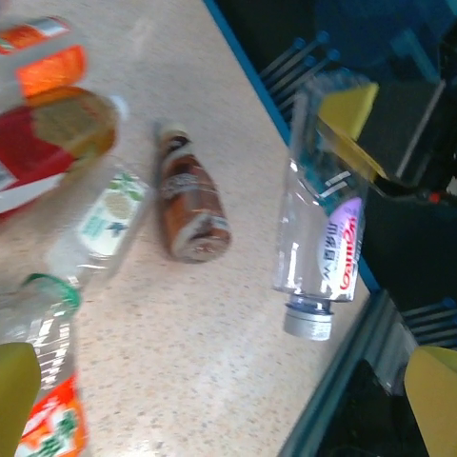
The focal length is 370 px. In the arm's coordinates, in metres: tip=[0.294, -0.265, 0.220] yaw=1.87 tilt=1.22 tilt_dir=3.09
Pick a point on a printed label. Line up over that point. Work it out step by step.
Printed label: pixel (337, 261)
Going straight down, the gripper lands at: (43, 413)
Offset right in the image ≈ 0.134 m
Offset up in the image ≈ 0.096 m
Image right, in the arm's axes = (cos(yaw), sin(yaw)) = (cos(1.87), sin(1.87)) = (-0.295, 0.956)
Image up, in the arm's axes = (-sin(yaw), cos(yaw)) = (-0.956, -0.295)
Move = offset right × image right + offset up × image up = 0.134 × (-0.295, 0.956) + 0.096 × (-0.956, -0.295) = (-0.131, 0.100) m
Target = tip + move = (0.294, -0.265) + (-0.131, 0.100) = (0.163, -0.165) m
Length of the move = √((-0.131)² + 0.100²) = 0.165 m
Lined up before moving (within 0.02 m)? 0.165 ≥ 0.02, so no
